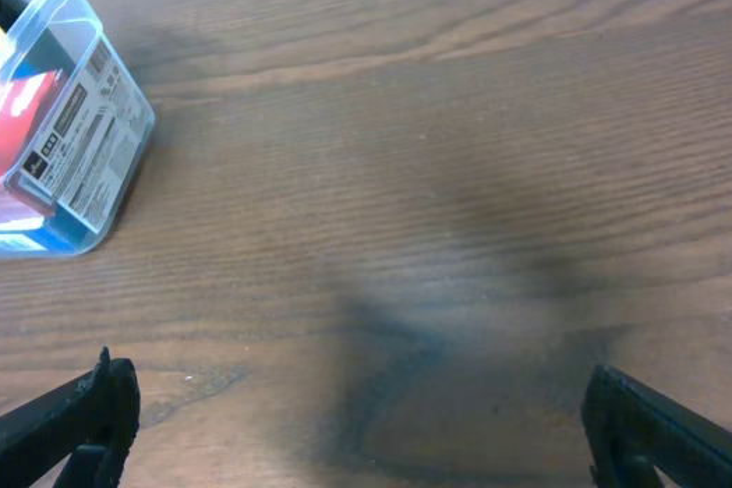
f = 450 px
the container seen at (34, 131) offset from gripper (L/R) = left 6 inches
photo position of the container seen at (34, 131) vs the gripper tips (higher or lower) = higher
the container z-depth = 8 inches
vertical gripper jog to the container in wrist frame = up 1 inch
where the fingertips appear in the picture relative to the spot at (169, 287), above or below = below
